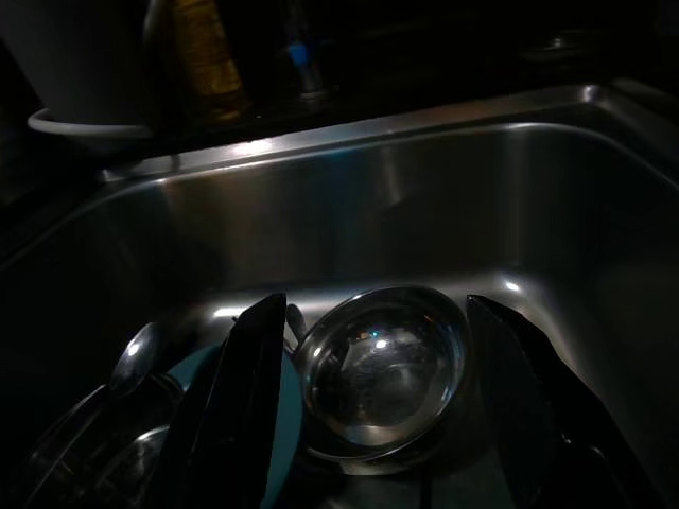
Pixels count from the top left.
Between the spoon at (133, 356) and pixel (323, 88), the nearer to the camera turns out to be the spoon at (133, 356).
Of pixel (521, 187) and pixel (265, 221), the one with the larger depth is pixel (265, 221).
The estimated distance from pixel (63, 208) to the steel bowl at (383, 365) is 351 millimetres.
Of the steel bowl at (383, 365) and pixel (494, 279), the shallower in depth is the steel bowl at (383, 365).
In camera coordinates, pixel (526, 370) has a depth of 76 millimetres.
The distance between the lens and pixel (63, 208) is 429 millimetres.
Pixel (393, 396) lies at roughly 355 millimetres from the camera.
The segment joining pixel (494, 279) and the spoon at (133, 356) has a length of 349 millimetres.
